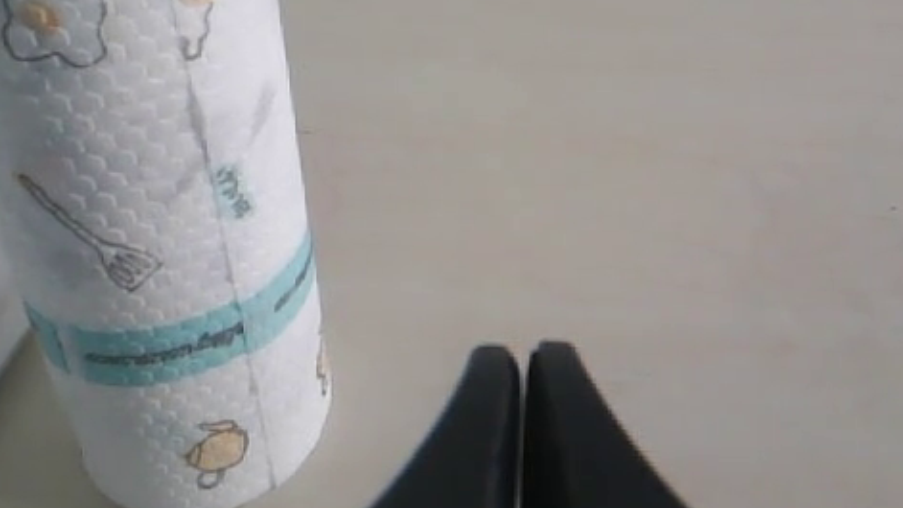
the roll position wrt fingertips	Left: 9.0 centimetres / up: 0.8 centimetres / forward: 10.7 centimetres.
